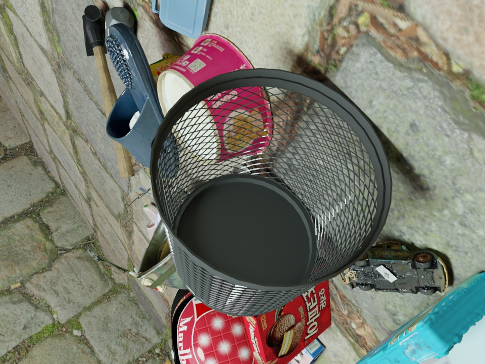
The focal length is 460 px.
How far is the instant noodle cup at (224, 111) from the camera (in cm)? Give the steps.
Edge pixels: (203, 34), (256, 154)
Real size ~ 17.7 cm
Size in pixels = sqrt((256 - 203)**2 + (154 - 34)**2) = 131 px
Depth = focal length * real size / size in pixels = 460 * 17.7 / 131 = 62.2 cm
